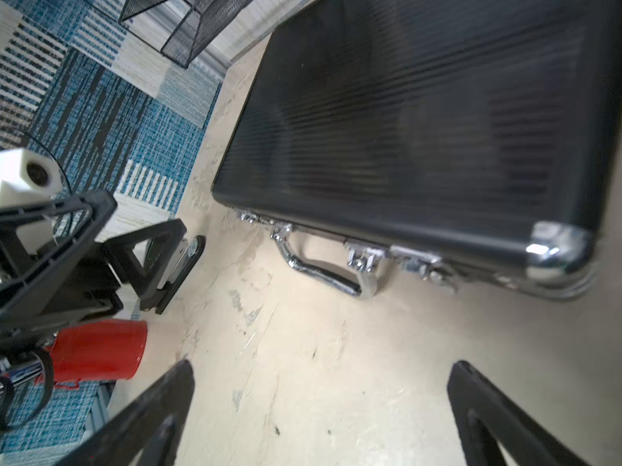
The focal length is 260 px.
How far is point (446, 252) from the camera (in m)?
0.11
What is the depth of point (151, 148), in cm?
58.7
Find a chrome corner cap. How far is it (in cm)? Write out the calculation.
Position in the image: (561, 245)
Edge pixels: (553, 280), (564, 223)
Span in the image = sqrt((564 - 553)^2 + (280 - 223)^2) = 58 px
Physical span ≈ 1.8 cm
Distance from the camera = focal length * physical span / span in the image = 260 * 1.8 / 58 = 8.1 cm
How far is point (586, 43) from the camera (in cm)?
9.6
